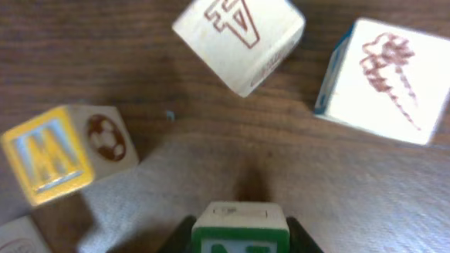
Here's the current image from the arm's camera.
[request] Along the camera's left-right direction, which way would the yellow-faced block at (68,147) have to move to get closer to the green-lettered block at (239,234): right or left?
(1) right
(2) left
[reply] (1) right
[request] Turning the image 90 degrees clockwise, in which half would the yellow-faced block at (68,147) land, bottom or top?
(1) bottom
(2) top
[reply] (2) top
